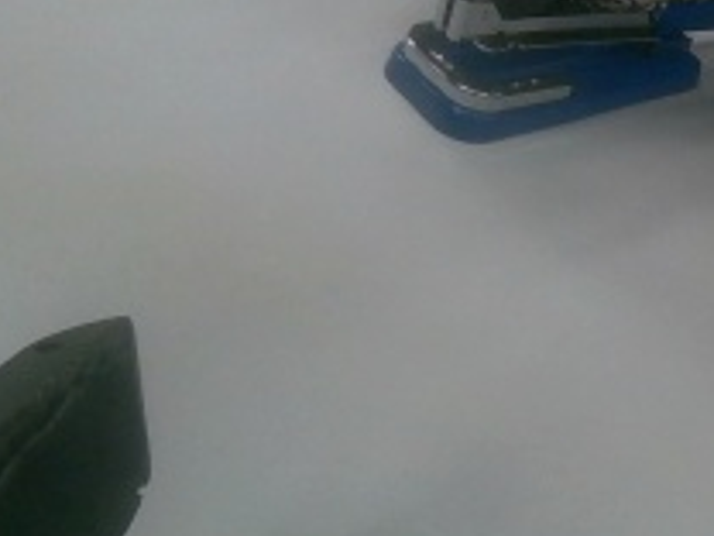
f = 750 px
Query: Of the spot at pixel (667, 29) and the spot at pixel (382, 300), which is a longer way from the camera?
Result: the spot at pixel (667, 29)
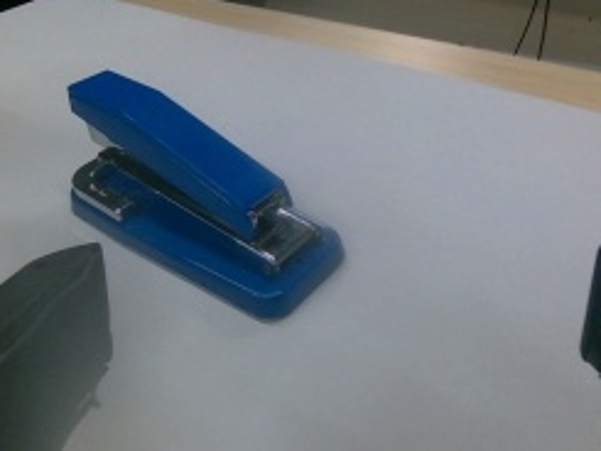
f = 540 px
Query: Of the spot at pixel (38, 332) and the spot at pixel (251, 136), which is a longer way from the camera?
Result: the spot at pixel (251, 136)
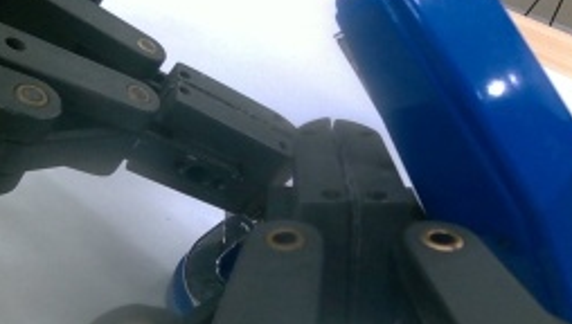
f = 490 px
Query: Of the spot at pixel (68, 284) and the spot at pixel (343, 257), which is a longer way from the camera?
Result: the spot at pixel (68, 284)
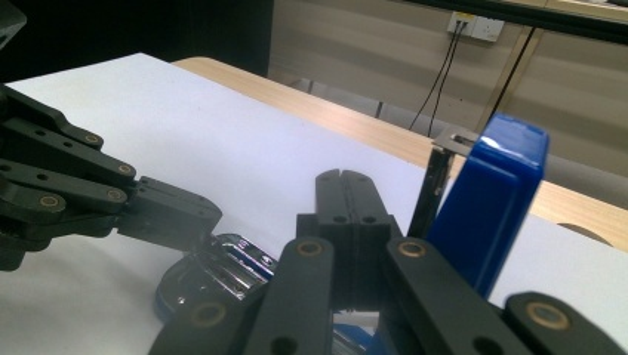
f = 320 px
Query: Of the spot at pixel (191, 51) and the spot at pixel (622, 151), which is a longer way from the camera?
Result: the spot at pixel (622, 151)
